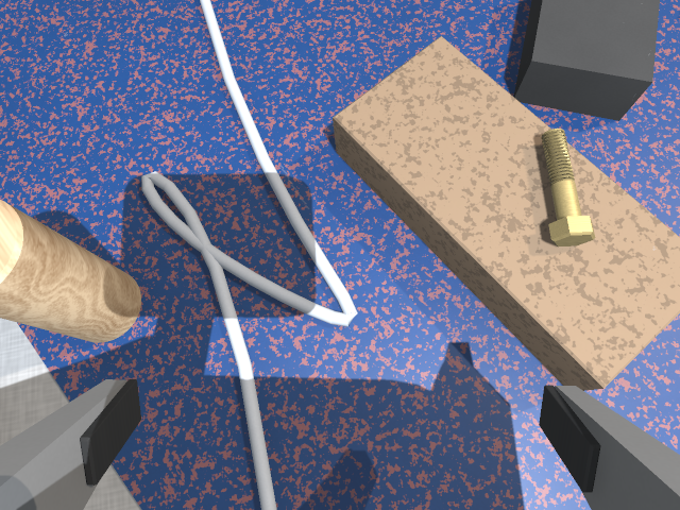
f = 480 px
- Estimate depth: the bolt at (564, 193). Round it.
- 0.16 meters
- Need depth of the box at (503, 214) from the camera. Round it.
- 0.17 meters
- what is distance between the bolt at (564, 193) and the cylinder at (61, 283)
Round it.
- 0.16 meters
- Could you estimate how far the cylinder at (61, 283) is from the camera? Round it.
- 0.14 meters
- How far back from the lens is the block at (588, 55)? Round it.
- 0.19 meters
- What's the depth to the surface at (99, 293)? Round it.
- 0.16 meters
